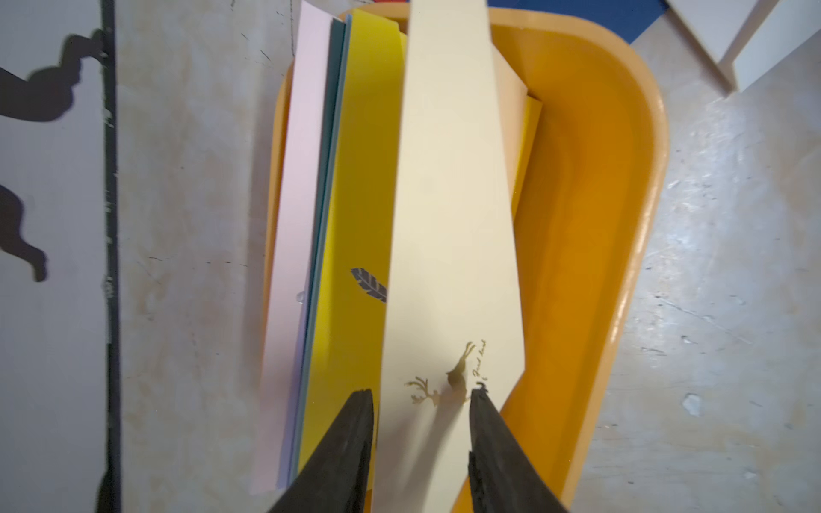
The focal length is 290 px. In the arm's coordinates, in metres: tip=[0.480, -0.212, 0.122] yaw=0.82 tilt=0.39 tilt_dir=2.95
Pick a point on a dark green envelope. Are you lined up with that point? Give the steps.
Dark green envelope: pixel (332, 133)
Spot straight below the gripper: (447, 301)
Gap right in the image ≈ -0.039 m
Gap up in the image ≈ 0.090 m
Image right, in the arm's axes = (cos(yaw), sin(yaw)) = (cos(0.82), sin(0.82)) = (0.682, 0.731)
Image up, in the arm's axes = (-sin(yaw), cos(yaw)) = (-0.731, 0.682)
Move = gap right * image right + gap up * image up = -0.039 * (0.682, 0.731) + 0.090 * (-0.731, 0.682) = (-0.092, 0.033) m
Target = tip + move = (0.480, -0.212) + (-0.092, 0.033) = (0.388, -0.179) m
Distance to move = sqrt((-0.092)^2 + 0.033^2) = 0.098 m
Lined up (within 0.02 m)? 0.098 >= 0.02, so no
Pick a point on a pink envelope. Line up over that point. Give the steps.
Pink envelope: pixel (293, 178)
Spot straight below the gripper: (447, 301)
Gap right in the image ≈ -0.058 m
Gap up in the image ≈ 0.073 m
Image right, in the arm's axes = (cos(yaw), sin(yaw)) = (cos(0.82), sin(0.82)) = (0.682, 0.731)
Image up, in the arm's axes = (-sin(yaw), cos(yaw)) = (-0.731, 0.682)
Move = gap right * image right + gap up * image up = -0.058 * (0.682, 0.731) + 0.073 * (-0.731, 0.682) = (-0.093, 0.007) m
Target = tip + move = (0.480, -0.212) + (-0.093, 0.007) = (0.387, -0.205) m
Distance to move = sqrt((-0.093)^2 + 0.007^2) = 0.093 m
Already lined up (within 0.02 m)? 0.093 >= 0.02, so no
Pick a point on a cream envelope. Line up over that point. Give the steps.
Cream envelope: pixel (448, 222)
Spot straight below the gripper: (447, 301)
Gap right in the image ≈ 0.011 m
Gap up in the image ≈ 0.058 m
Image right, in the arm's axes = (cos(yaw), sin(yaw)) = (cos(0.82), sin(0.82)) = (0.682, 0.731)
Image up, in the arm's axes = (-sin(yaw), cos(yaw)) = (-0.731, 0.682)
Move = gap right * image right + gap up * image up = 0.011 * (0.682, 0.731) + 0.058 * (-0.731, 0.682) = (-0.035, 0.048) m
Target = tip + move = (0.480, -0.212) + (-0.035, 0.048) = (0.445, -0.164) m
Distance to move = sqrt((-0.035)^2 + 0.048^2) = 0.059 m
Already lined up (within 0.02 m)? 0.059 >= 0.02, so no
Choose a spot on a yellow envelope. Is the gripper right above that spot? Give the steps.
Yellow envelope: pixel (360, 199)
Spot straight below the gripper: (447, 301)
Gap right in the image ≈ -0.027 m
Gap up in the image ≈ 0.065 m
Image right, in the arm's axes = (cos(yaw), sin(yaw)) = (cos(0.82), sin(0.82)) = (0.682, 0.731)
Image up, in the arm's axes = (-sin(yaw), cos(yaw)) = (-0.731, 0.682)
Move = gap right * image right + gap up * image up = -0.027 * (0.682, 0.731) + 0.065 * (-0.731, 0.682) = (-0.066, 0.025) m
Target = tip + move = (0.480, -0.212) + (-0.066, 0.025) = (0.414, -0.187) m
Distance to move = sqrt((-0.066)^2 + 0.025^2) = 0.071 m
Lined up (within 0.02 m)? 0.071 >= 0.02, so no
